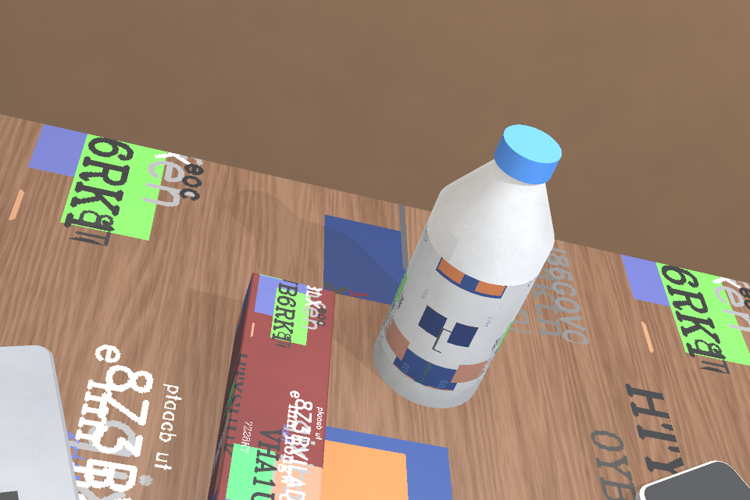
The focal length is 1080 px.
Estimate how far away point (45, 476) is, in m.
0.478
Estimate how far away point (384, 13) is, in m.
0.690
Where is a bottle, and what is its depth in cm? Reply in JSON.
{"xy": [470, 273], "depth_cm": 53.6}
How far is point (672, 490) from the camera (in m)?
0.589
